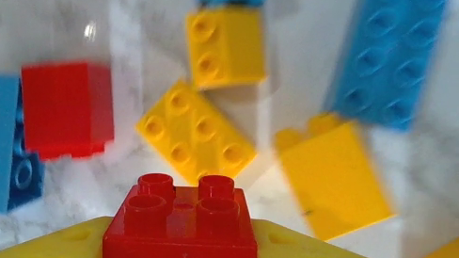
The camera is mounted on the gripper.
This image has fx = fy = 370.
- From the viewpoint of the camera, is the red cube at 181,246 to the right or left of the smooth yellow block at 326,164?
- Left
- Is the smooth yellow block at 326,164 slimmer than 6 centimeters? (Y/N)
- Y
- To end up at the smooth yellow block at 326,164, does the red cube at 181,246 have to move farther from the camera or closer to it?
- Farther
